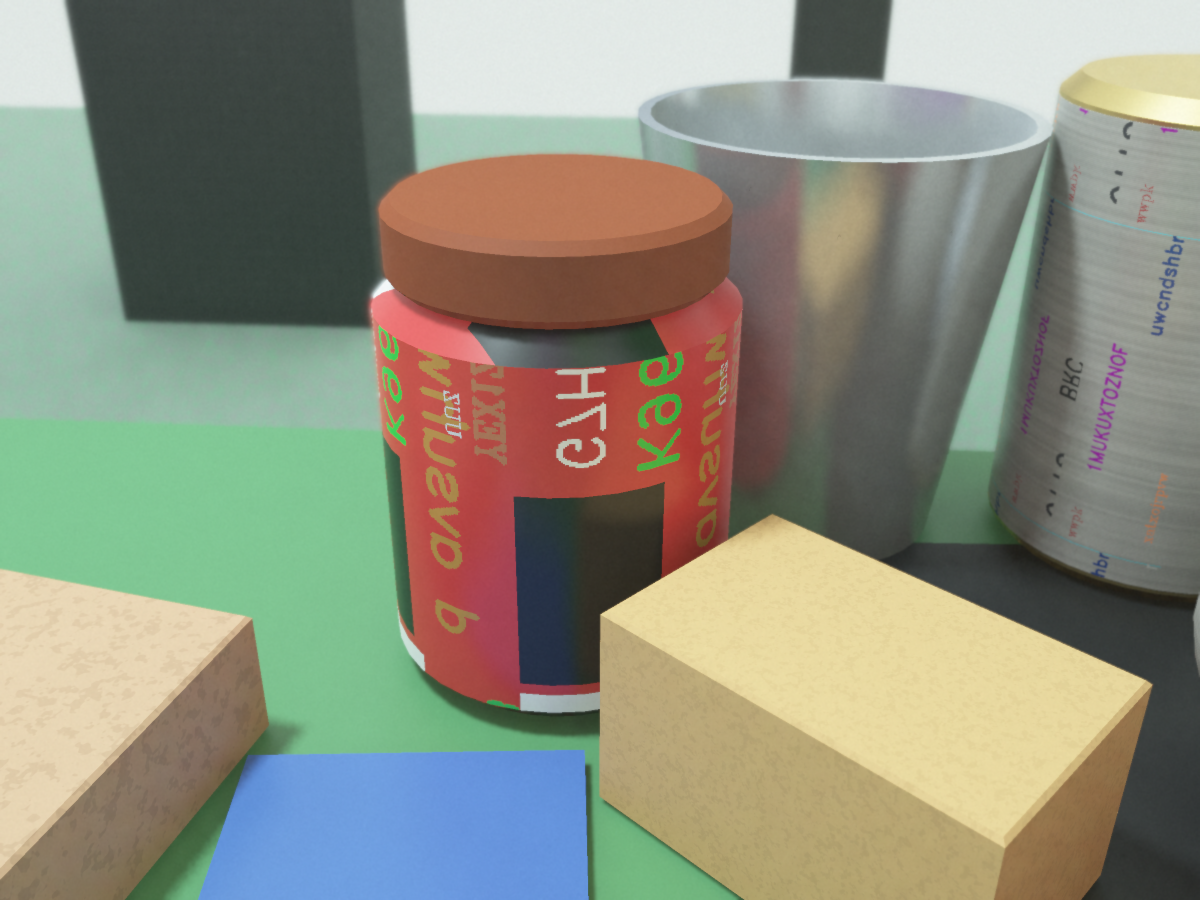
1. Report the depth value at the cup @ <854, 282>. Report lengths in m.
0.238
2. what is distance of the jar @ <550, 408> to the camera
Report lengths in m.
0.195
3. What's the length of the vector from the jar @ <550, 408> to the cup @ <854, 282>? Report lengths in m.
0.078
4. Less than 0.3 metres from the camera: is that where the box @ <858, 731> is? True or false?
true
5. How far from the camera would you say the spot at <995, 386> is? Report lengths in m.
2.270
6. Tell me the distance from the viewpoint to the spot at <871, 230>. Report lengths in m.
0.231
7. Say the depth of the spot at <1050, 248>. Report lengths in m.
0.260
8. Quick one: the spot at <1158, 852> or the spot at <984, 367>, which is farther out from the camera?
spot at <984, 367>
